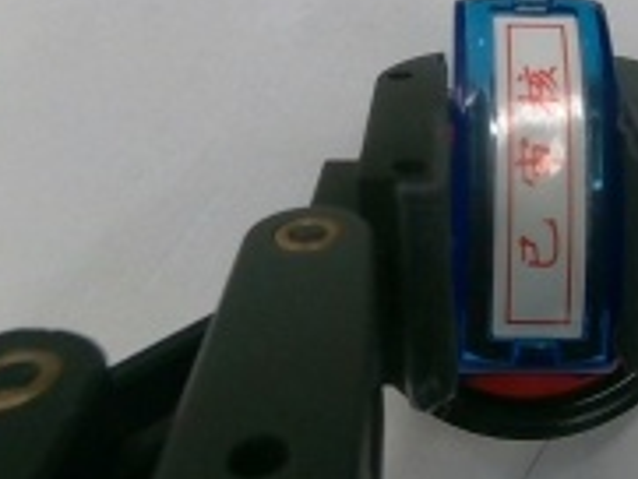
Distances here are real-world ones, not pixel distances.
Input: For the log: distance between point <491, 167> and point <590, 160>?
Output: 13 mm.
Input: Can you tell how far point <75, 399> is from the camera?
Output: 66 mm.
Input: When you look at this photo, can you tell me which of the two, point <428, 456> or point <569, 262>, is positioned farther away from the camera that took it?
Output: Point <428, 456>.
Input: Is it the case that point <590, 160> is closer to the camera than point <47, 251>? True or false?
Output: True.
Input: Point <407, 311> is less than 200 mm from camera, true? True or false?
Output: True.
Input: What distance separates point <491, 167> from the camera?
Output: 100 mm.
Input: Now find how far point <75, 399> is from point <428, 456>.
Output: 91 mm.
